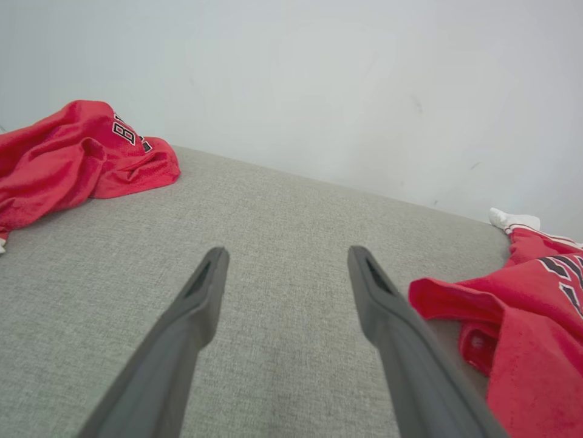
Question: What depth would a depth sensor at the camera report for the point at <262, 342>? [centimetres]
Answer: About 16.6 cm

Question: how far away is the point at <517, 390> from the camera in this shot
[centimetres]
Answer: About 14.2 cm

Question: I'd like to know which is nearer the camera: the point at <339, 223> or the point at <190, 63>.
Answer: The point at <339, 223>

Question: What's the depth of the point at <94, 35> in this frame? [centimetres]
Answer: About 51.9 cm

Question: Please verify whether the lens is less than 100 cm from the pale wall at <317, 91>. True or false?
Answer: True

